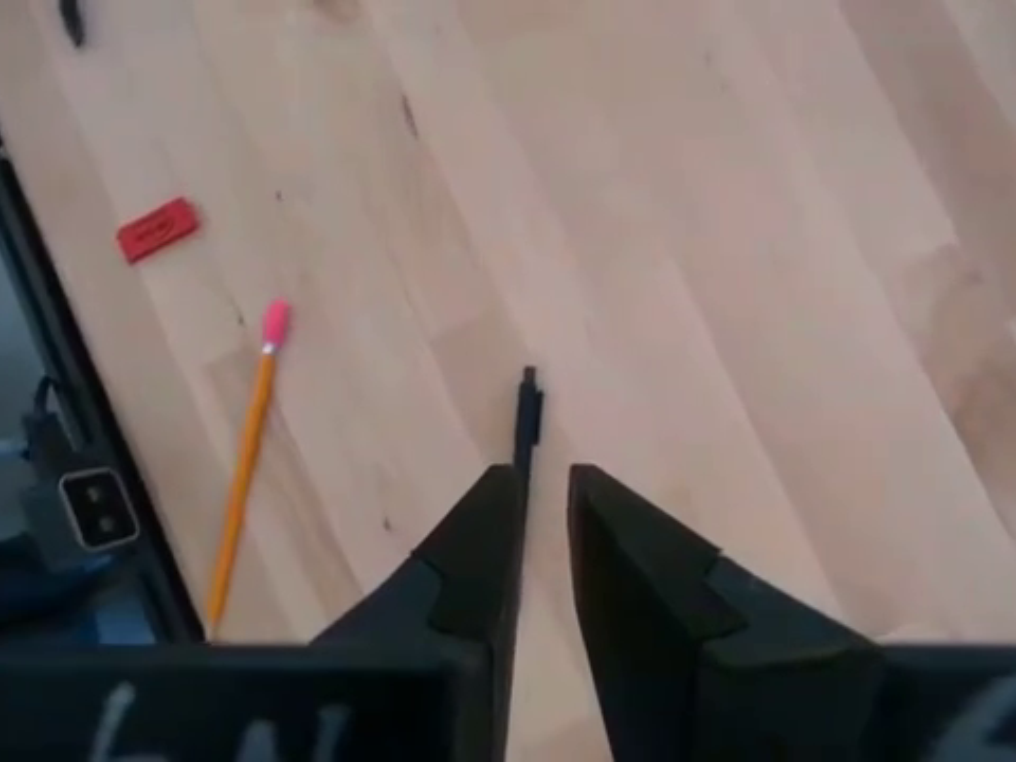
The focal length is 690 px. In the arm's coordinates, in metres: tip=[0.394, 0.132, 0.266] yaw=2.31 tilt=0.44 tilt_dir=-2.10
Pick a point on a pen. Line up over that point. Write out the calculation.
Pen: at (525, 426)
Where the gripper would land: (572, 441)
Offset right in the image ≈ -0.025 m
Offset up in the image ≈ 0.008 m
Image right, in the arm's axes = (cos(yaw), sin(yaw)) = (cos(2.31), sin(2.31)) = (-0.674, 0.739)
Image up, in the arm's axes = (-sin(yaw), cos(yaw)) = (-0.739, -0.674)
Move = offset right × image right + offset up × image up = -0.025 × (-0.674, 0.739) + 0.008 × (-0.739, -0.674) = (0.011, -0.024) m
Goal = tip + move = (0.394, 0.132) + (0.011, -0.024) = (0.405, 0.108) m
Distance to move = √(0.011² + (-0.024)²) = 0.026 m
Lined up before moving (within 0.02 m)? 0.026 ≥ 0.02, so no
